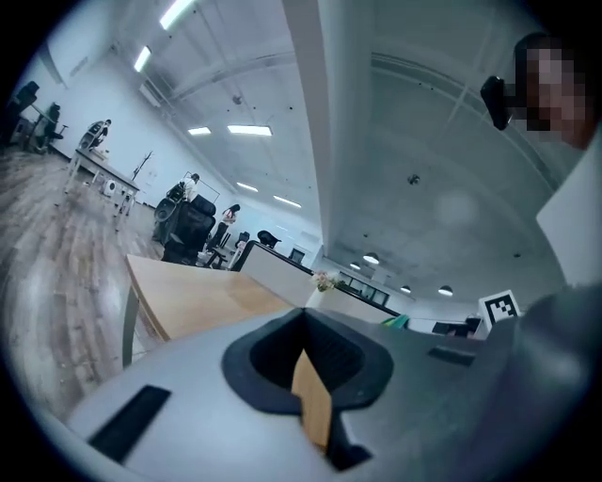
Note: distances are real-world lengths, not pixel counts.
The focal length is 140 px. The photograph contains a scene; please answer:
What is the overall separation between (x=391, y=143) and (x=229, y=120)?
4030 mm

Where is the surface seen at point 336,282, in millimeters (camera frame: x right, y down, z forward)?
(204, 257, 796)

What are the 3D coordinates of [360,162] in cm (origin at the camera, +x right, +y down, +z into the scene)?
(128.9, -167.1, 272.9)

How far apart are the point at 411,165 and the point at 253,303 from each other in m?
3.243

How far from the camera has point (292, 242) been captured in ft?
18.597

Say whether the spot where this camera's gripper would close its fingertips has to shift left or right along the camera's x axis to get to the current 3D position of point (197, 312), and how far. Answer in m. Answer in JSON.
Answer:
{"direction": "left", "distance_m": 0.301}

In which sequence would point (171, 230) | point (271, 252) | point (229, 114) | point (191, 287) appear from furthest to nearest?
point (229, 114)
point (171, 230)
point (271, 252)
point (191, 287)

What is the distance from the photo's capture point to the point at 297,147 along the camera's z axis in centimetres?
323.2

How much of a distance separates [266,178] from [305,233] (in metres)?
2.718

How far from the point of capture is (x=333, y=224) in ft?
12.271

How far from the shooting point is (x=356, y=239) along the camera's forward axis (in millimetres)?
6024

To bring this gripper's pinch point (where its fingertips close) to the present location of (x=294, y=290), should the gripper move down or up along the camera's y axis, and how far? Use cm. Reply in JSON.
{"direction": "down", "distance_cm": 29.7}

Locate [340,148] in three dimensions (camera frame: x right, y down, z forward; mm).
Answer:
(455, -1073, 1473)

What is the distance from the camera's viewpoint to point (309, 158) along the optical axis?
3.434 m

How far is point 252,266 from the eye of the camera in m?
1.030

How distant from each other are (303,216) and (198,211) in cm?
475.9

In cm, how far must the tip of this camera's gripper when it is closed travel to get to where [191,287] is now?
51.2

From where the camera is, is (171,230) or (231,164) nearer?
(171,230)

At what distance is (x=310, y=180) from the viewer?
4.287 metres

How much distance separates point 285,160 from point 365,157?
2339mm

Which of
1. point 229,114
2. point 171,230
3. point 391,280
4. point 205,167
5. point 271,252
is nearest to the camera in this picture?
point 271,252

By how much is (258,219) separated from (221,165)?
115.91 inches

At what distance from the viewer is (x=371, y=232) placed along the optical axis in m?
5.033

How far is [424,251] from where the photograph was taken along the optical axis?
13.305 feet

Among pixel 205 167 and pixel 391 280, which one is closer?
pixel 205 167

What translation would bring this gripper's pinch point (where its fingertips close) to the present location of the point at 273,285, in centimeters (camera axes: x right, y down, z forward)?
(-20.8, 27.8, 85.5)
